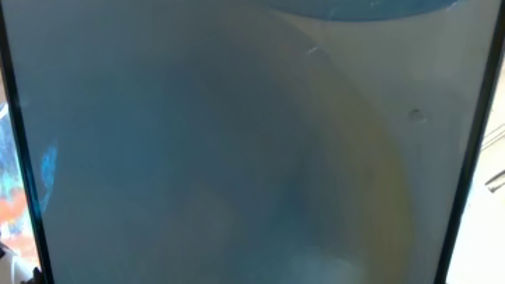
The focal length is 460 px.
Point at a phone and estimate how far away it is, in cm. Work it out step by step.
Location: (252, 32)
Endpoints: (17, 139), (480, 139)
Size in the image = 480 − 17 = 463 px
Actual size ≈ 7.6 cm
Distance from the camera = focal length × actual size ÷ size in the image = 460 × 7.6 ÷ 463 = 7.6 cm
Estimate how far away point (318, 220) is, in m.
0.080
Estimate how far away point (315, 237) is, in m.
0.081
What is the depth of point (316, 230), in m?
0.080
